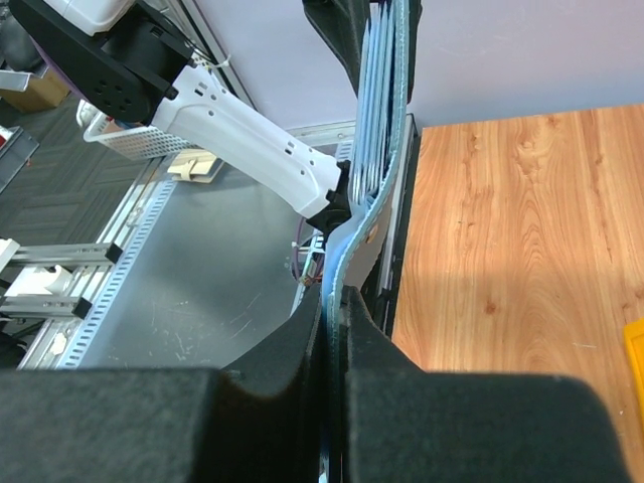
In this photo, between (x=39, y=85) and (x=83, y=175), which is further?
(x=39, y=85)

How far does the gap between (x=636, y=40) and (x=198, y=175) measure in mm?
746

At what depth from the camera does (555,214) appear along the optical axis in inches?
21.31

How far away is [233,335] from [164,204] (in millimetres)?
368

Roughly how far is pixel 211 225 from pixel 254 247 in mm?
114

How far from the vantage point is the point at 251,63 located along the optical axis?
29.94 inches

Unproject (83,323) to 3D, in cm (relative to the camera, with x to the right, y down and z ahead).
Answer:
(-38.7, 13.4, 73.2)

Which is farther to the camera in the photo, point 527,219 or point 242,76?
point 242,76

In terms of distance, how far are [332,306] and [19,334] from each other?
936 mm

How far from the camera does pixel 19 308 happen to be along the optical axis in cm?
77.5

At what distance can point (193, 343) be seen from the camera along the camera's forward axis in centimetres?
62.4

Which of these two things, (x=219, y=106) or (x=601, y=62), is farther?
(x=601, y=62)

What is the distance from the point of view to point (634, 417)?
38.4 centimetres

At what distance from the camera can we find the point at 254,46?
731mm

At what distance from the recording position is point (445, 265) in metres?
0.557

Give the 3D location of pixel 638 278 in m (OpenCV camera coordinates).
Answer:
(0.355, 0.041, 0.456)

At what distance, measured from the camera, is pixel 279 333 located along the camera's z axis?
100 millimetres

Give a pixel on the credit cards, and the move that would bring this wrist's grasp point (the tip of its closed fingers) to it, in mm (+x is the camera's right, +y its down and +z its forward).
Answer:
(374, 110), offset (11, -58, -19)
